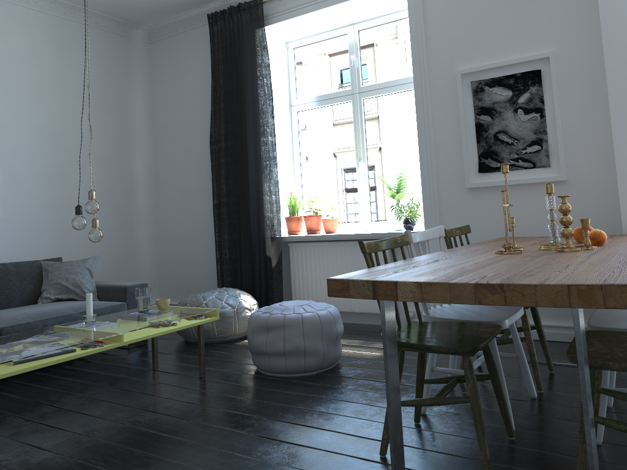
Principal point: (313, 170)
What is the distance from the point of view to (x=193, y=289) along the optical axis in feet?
18.2

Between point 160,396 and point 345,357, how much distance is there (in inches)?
47.1

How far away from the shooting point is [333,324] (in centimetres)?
329

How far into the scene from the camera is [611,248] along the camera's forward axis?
2354 mm

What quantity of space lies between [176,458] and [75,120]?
390 cm

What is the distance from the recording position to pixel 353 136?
513 centimetres

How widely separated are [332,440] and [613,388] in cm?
112

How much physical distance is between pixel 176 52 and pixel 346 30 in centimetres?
191

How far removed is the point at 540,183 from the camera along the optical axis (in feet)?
12.2

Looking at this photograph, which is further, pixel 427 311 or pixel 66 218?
pixel 66 218

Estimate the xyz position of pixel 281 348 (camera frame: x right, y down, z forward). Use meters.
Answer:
(-0.18, 1.04, 3.15)

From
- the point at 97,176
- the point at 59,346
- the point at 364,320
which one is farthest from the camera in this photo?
the point at 59,346

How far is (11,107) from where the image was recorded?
4.72 metres

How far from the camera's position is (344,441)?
2.22 metres

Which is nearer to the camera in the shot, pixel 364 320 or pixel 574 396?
pixel 574 396

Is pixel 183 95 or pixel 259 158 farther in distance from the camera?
pixel 183 95

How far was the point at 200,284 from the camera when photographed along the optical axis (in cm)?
550

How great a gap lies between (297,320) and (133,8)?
373 centimetres

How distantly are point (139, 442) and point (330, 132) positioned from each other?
345cm

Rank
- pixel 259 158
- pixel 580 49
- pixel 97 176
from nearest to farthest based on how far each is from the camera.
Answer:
pixel 580 49
pixel 259 158
pixel 97 176

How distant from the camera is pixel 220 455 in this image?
2.16 meters

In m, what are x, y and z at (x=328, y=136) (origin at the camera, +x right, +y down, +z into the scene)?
(0.15, -0.33, 5.29)

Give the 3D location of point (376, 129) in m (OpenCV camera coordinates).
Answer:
(0.58, -0.38, 5.00)
